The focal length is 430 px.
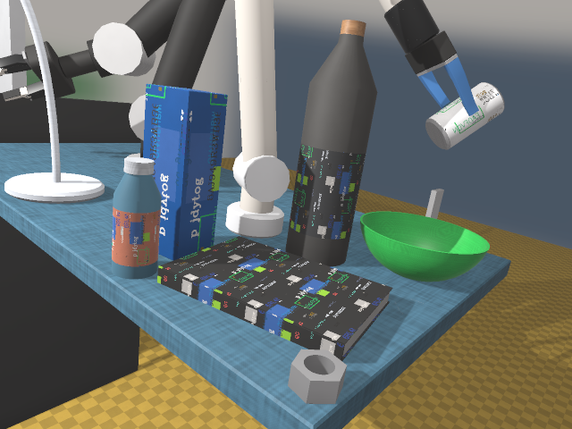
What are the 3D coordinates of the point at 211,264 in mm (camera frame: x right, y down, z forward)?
(-85, 56, 484)

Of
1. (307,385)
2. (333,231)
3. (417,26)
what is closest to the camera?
(307,385)

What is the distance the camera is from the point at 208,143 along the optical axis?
0.51 metres

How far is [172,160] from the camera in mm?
496

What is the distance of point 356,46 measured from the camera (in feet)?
1.71

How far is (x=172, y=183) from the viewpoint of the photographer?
50.2 cm

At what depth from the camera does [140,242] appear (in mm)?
454

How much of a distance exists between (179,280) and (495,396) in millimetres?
1774

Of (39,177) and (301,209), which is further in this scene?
(39,177)

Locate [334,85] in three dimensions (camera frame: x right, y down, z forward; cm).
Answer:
(5.8, -15.5, 51.0)

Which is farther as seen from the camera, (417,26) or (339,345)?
(417,26)

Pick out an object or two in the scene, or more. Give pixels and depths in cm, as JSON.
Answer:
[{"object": "book", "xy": [281, 293], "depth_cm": 43.7}, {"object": "bottle", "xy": [332, 151], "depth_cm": 52.9}, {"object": "can", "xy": [458, 119], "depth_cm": 73.0}, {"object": "box", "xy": [185, 164], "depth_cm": 48.8}]

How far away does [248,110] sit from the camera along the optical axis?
23.76 inches

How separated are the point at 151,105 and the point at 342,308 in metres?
0.32

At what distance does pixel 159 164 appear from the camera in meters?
0.51

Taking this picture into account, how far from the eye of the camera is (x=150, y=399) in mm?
1479

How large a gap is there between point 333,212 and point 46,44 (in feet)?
2.38

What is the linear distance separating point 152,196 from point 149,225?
32mm
